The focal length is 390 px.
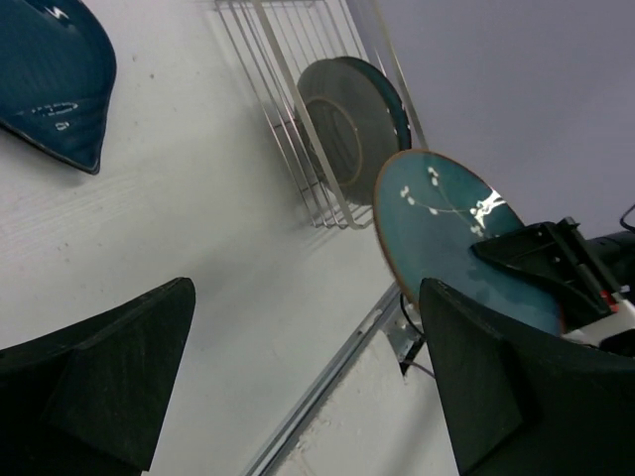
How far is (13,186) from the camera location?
0.364 meters

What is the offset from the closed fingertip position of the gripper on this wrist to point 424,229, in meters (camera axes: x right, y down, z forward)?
(0.096, -0.028, 0.187)

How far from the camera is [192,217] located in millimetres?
495

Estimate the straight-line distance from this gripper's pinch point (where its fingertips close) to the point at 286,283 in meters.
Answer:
0.447

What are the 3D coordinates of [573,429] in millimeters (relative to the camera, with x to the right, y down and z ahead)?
(40, 30, 61)

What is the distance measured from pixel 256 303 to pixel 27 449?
0.482 metres

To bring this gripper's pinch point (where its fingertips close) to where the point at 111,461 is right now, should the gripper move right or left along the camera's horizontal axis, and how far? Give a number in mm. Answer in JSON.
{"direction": "left", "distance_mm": 44}

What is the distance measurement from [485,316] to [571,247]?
32.9 centimetres

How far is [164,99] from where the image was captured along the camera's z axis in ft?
1.612

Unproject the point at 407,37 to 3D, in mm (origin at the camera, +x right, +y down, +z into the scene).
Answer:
(190, -449, 839)

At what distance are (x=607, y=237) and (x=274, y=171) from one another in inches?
17.28

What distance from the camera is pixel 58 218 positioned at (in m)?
0.386

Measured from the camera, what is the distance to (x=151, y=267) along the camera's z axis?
448mm

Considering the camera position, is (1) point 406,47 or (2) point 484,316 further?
(1) point 406,47

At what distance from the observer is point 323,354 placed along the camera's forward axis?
2.060 ft

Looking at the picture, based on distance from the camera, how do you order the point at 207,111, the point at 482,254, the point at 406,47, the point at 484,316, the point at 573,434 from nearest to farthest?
the point at 573,434, the point at 484,316, the point at 482,254, the point at 207,111, the point at 406,47

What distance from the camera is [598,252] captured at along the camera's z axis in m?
0.368

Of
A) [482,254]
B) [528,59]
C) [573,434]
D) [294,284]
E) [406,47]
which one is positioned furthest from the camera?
[406,47]

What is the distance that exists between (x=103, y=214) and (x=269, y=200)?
0.780 feet

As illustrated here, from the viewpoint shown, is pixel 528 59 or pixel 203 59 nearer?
pixel 203 59

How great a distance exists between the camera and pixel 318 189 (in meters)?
0.673

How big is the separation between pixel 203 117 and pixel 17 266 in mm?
287

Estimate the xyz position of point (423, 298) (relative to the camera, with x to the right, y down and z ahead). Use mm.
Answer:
(38, 21, 144)

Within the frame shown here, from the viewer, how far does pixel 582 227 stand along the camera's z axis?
82.1 cm

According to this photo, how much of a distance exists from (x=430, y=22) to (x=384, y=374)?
2.358ft

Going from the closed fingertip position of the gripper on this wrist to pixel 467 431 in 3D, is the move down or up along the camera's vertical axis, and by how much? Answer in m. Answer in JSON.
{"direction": "down", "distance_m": 0.033}

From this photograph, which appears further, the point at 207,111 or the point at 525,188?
the point at 525,188
